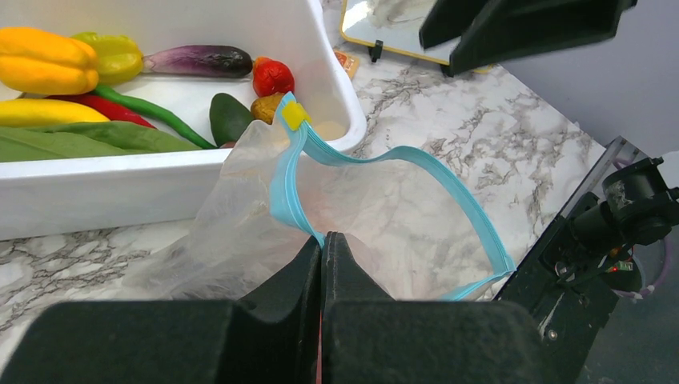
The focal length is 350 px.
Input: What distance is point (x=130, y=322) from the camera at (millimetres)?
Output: 32 millimetres
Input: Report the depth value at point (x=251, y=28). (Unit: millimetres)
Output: 498 millimetres
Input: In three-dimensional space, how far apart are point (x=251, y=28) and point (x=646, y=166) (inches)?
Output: 21.6 inches
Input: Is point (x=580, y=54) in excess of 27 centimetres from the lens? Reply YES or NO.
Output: YES
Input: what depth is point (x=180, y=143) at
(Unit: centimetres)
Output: 40.0 centimetres
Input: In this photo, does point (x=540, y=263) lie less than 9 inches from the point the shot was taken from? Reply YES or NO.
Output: NO
